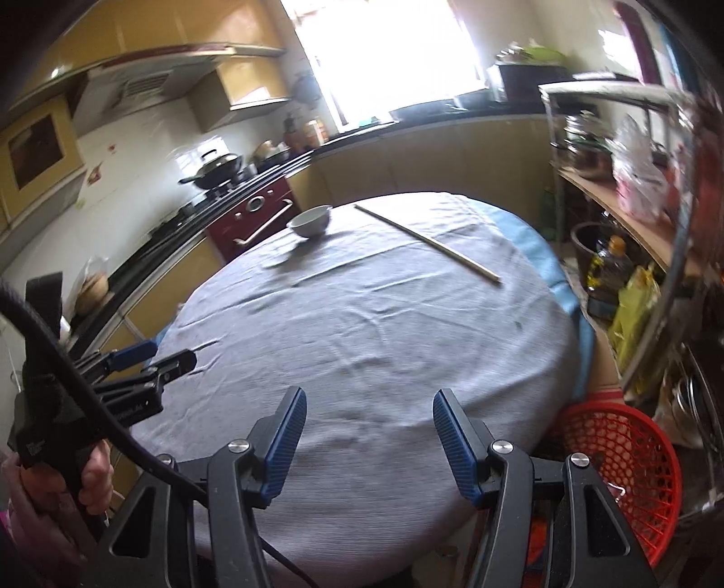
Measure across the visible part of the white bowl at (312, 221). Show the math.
Actual size ≈ 9.9 cm
Edge pixels: (291, 229), (330, 216)
Size in the image = √((330 - 291)² + (229 - 216)²) = 41 px
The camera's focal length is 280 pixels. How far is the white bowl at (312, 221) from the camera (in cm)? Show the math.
Depth = focal length × actual size / size in the image = 280 × 9.9 / 41 = 67.6 cm
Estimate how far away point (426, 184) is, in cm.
142.9
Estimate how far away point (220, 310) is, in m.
0.564
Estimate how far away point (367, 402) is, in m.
0.278
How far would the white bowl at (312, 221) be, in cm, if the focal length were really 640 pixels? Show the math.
Depth = focal length × actual size / size in the image = 640 × 9.9 / 41 = 154.5 cm
